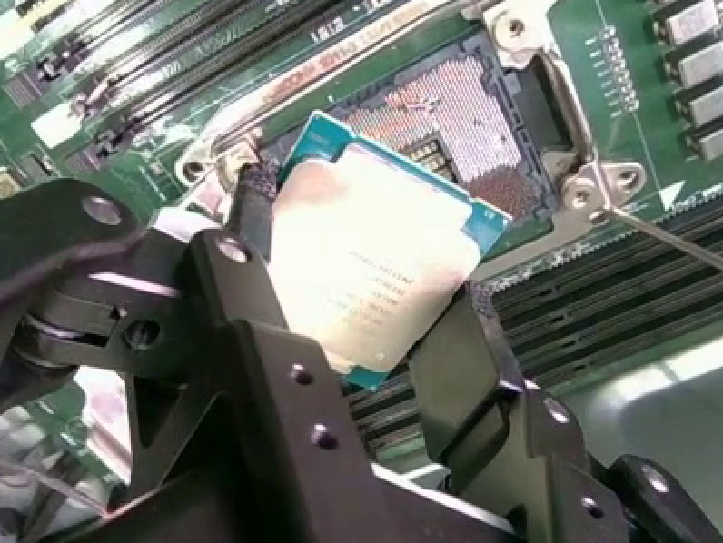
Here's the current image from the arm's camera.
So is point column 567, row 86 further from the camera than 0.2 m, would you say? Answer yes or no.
No.
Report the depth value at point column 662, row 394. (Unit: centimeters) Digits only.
21.9
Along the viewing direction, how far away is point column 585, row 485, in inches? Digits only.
4.0
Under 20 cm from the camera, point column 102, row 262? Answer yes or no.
Yes.
